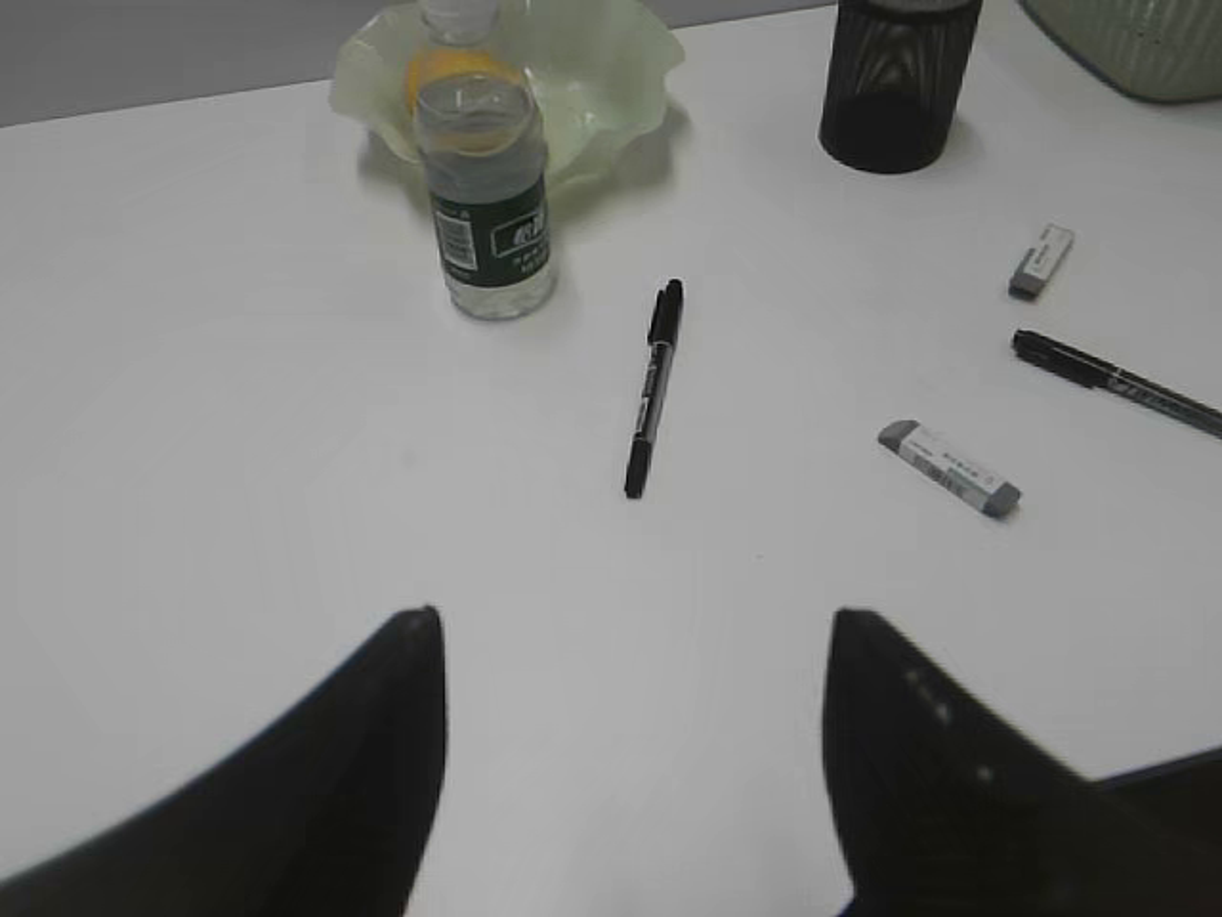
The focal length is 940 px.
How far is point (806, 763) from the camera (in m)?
0.345
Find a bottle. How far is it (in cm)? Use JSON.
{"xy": [487, 191], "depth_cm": 44.0}
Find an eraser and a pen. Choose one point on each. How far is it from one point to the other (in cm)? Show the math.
Eraser: pixel (949, 469), depth: about 41.6 cm
Pen: pixel (652, 386), depth: about 45.5 cm
Gap in the image plane: about 13.5 cm
Depth gap = 45.5 - 41.6 = 3.9 cm
Straight-line distance = sqrt(gap in the image plane^2 + depth gap^2) = sqrt(13.5^2 + 3.9^2) = 14.1 cm
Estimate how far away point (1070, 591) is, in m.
0.386
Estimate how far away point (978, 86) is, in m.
0.628
